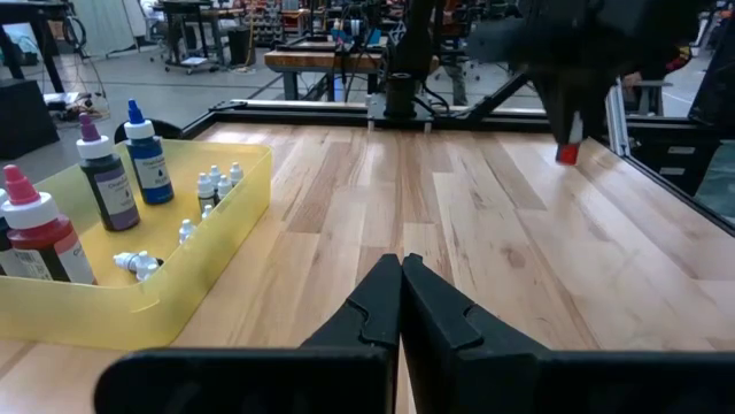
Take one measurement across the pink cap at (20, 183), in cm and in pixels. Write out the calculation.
True size: about 2.7 cm
Endpoints: (16, 166), (26, 204)
Size in the image = sqrt((26 - 16)^2 + (204 - 166)^2) = 39 px
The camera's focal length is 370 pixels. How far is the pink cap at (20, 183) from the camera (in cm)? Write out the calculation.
Depth = focal length * true size / size in the image = 370 * 2.7 / 39 = 25.6 cm
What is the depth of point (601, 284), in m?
0.334
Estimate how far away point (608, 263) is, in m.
0.363
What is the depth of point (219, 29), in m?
4.555
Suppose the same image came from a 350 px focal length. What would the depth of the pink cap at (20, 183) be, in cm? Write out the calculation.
Depth = focal length * true size / size in the image = 350 * 2.7 / 39 = 24.2 cm
